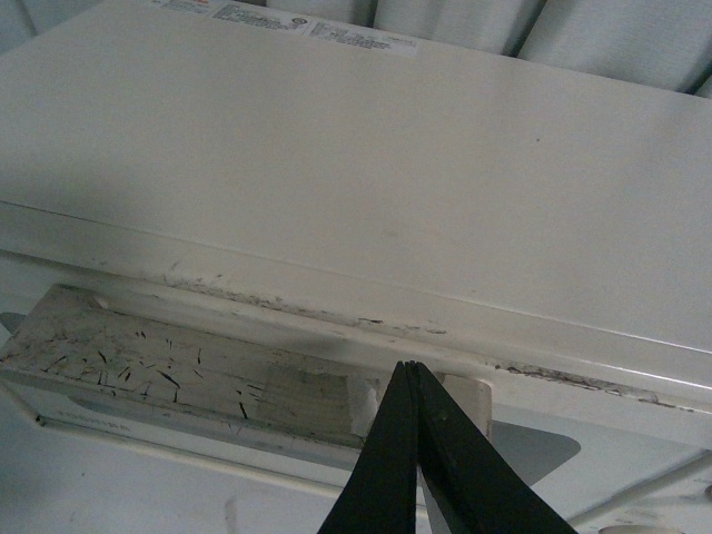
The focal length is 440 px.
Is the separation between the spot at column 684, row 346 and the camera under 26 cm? Yes.
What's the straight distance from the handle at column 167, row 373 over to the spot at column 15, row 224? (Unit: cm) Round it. Straight line: 6 cm.
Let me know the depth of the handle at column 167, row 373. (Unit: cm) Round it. It's 12 cm away.
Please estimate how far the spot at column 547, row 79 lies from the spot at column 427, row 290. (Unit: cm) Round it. I get 18 cm.
